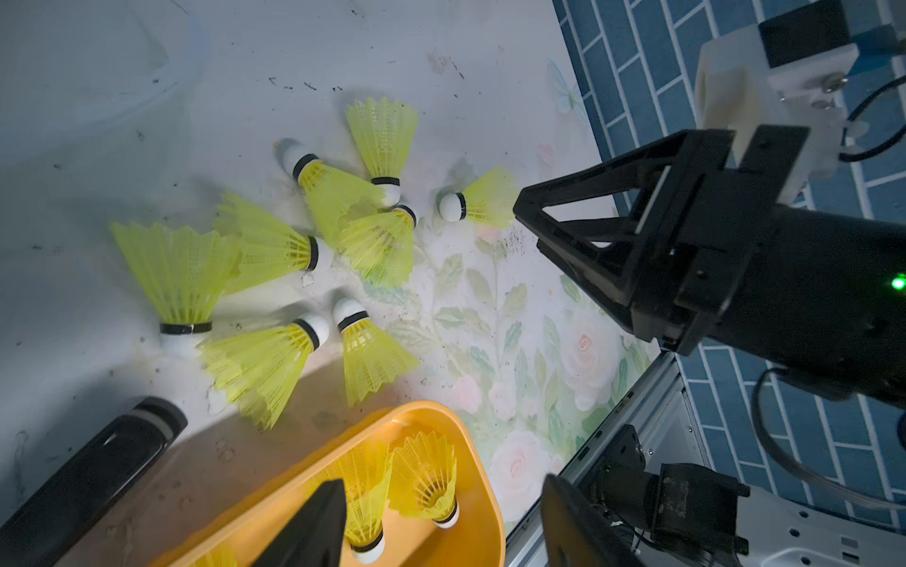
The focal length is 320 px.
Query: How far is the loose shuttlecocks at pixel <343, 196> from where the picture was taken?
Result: About 25.1cm.
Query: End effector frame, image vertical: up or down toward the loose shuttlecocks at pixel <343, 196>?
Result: Up.
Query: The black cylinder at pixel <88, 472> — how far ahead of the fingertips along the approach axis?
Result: About 4.1cm.
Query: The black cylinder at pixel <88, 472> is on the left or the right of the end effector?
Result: Left.
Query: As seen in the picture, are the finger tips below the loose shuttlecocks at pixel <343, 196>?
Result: Yes.
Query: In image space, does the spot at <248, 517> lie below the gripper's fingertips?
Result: Yes.
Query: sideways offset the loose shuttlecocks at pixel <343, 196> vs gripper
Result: Left 7.9cm.
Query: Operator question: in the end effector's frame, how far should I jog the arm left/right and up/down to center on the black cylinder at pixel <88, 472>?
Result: Left 17.4cm, then down 5.0cm.
